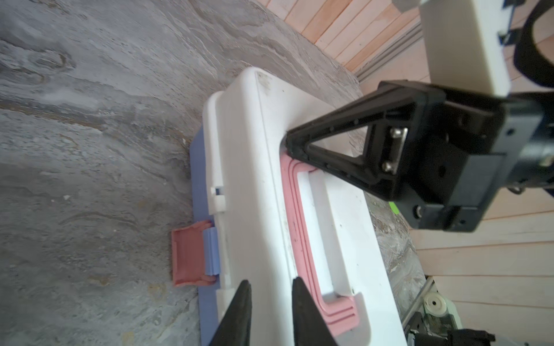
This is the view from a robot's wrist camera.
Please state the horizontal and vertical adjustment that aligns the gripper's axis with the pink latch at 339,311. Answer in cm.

4.9 cm right / 5.3 cm down

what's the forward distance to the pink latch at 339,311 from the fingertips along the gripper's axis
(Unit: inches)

0.8 in

